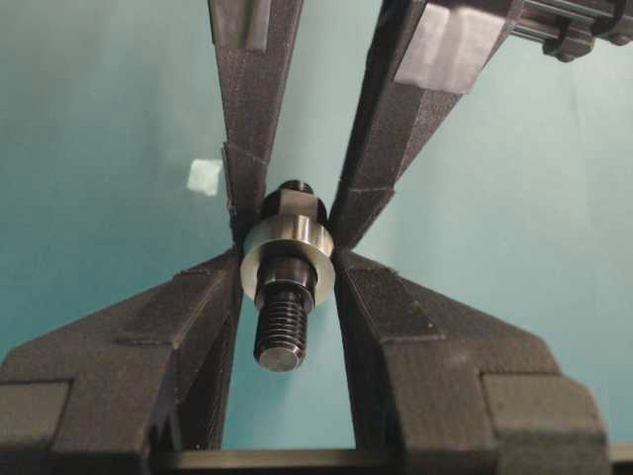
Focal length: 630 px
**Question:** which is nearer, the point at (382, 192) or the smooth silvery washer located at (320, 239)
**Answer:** The point at (382, 192).

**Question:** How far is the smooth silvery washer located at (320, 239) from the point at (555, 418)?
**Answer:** 8.9 cm.

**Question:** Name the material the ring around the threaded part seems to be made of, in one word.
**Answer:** Metal

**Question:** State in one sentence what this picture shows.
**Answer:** Dark gripper fingers are closed around a small threaded part with a shiny ring around it, above a plain blue-green surface.

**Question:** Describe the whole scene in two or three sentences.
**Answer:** Dark gripper fingers reach in from the top and bottom of the view and meet around a small part near the middle. The part has a smooth metallic ring and a dark threaded end pointing toward the bottom of the view. Behind it is a mostly plain blue-green surface with a small pale square patch on the left.

